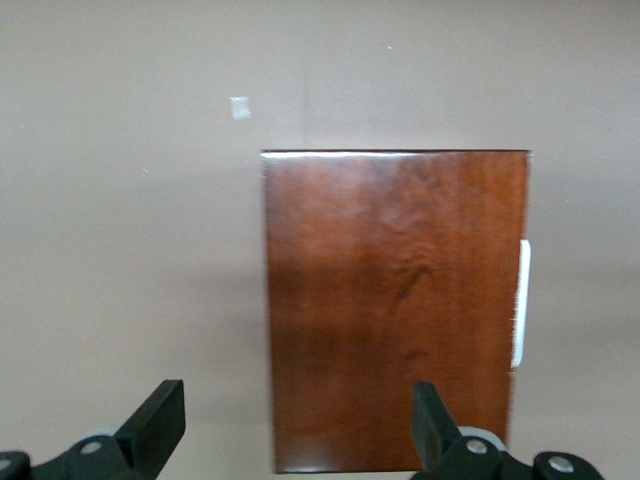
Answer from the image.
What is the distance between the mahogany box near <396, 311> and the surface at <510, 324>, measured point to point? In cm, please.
11.9 centimeters
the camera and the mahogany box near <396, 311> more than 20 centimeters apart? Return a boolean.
true
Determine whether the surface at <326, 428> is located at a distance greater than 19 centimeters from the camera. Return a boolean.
true
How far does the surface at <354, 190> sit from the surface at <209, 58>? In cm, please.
33.4 centimeters
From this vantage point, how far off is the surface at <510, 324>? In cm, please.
39.5 centimeters
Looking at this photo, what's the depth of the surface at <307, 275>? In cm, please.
38.1 centimeters
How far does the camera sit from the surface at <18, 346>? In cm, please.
60.6 centimeters
